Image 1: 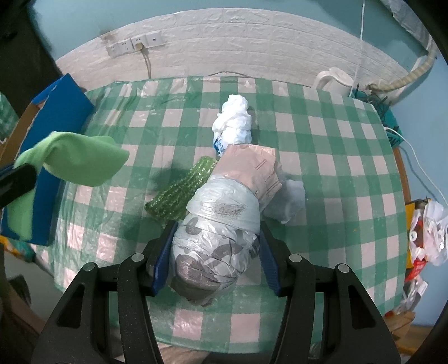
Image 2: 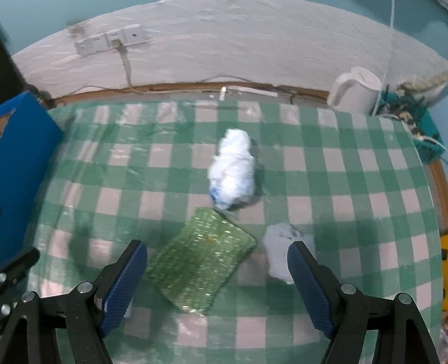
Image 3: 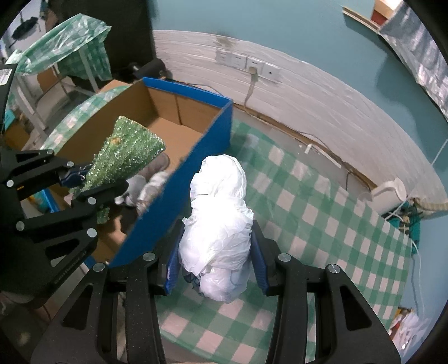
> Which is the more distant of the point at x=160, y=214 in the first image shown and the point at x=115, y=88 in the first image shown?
point at x=115, y=88 in the first image shown
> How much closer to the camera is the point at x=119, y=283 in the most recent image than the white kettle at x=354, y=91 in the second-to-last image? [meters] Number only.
0.510
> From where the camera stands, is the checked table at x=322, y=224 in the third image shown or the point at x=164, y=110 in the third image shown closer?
checked table at x=322, y=224 in the third image shown
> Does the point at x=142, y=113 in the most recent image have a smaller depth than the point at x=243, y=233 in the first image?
no
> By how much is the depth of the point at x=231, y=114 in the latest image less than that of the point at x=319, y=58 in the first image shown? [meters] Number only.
0.266
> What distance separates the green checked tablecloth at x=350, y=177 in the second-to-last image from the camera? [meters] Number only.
0.262
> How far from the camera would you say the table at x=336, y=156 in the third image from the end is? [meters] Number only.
0.220
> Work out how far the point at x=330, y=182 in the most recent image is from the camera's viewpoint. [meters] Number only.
0.302
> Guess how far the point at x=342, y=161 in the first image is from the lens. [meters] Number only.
0.215
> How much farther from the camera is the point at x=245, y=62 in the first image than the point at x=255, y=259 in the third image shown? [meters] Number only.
0.585
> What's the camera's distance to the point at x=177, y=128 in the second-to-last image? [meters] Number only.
0.294
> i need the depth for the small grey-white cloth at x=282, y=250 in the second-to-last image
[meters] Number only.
0.196
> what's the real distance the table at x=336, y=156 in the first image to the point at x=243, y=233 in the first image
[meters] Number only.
0.224
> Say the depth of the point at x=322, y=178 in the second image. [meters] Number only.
0.265
